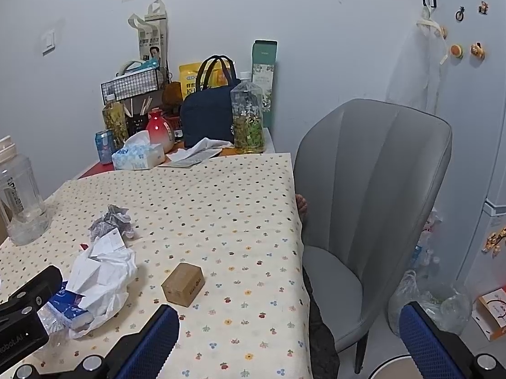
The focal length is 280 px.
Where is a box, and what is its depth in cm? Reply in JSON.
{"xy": [185, 281], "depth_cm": 29.6}
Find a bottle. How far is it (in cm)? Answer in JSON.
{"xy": [246, 95], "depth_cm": 67.7}
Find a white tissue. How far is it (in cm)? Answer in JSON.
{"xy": [102, 271], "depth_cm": 26.6}
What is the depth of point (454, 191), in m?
1.02
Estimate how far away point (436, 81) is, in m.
0.90
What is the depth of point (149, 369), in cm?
7.8
